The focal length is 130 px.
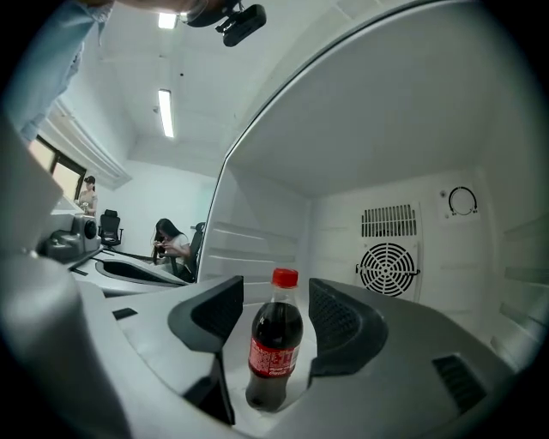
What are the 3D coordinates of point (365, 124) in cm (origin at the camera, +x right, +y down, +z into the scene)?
(8.4, -8.5, 9.4)

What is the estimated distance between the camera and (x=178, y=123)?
222.0cm

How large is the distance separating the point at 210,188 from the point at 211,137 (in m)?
1.37

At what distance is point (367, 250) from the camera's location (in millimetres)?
187

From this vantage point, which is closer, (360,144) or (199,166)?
(360,144)

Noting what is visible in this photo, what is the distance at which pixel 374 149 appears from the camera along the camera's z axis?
11.9 centimetres

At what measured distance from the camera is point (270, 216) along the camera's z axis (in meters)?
0.24

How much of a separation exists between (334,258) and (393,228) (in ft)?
0.39

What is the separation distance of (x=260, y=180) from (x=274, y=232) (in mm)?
102

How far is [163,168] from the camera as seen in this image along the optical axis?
2.71 metres

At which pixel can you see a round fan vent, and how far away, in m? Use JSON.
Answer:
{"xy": [388, 269], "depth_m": 0.152}

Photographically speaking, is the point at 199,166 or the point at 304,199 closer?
the point at 304,199

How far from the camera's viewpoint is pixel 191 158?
10.247 ft

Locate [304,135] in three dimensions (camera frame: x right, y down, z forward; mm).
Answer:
(31, -86, 126)

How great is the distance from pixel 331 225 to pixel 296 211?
0.261 ft

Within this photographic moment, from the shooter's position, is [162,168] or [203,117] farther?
[162,168]

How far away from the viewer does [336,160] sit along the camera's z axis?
0.15 metres

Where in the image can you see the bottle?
(274, 343)

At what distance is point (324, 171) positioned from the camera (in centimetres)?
18.5
